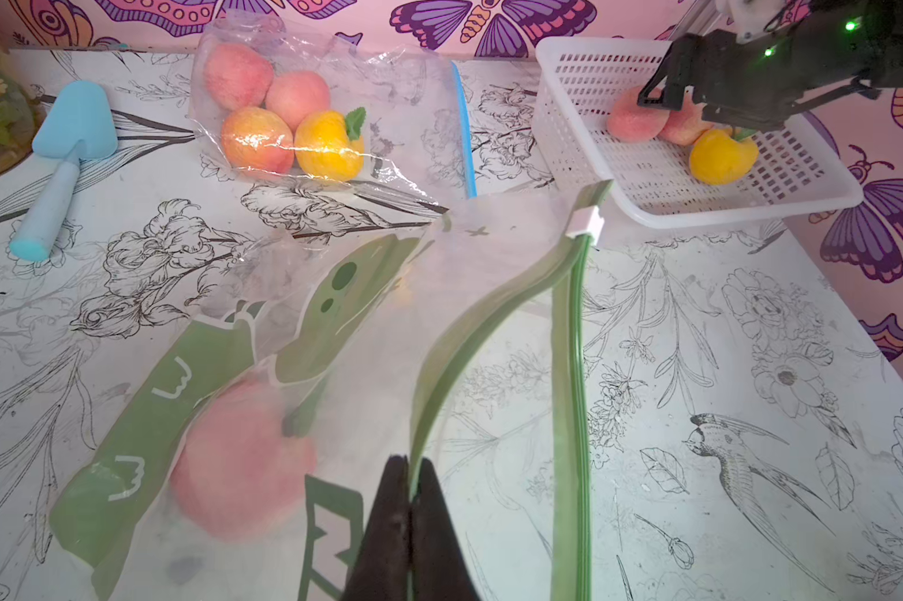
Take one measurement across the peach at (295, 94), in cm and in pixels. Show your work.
True span ≈ 5.2 cm
Edges: (283, 74), (308, 114)
Span in the image = √((308 − 283)² + (114 − 74)²) = 47 px
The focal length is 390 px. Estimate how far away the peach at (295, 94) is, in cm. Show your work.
Depth = focal length × true span / span in the image = 390 × 5.2 / 47 = 43.1 cm
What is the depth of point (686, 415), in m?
0.39
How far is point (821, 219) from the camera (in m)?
0.56
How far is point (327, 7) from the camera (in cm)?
52.1
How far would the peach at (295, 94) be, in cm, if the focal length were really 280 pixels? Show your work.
Depth = focal length × true span / span in the image = 280 × 5.2 / 47 = 31.0 cm
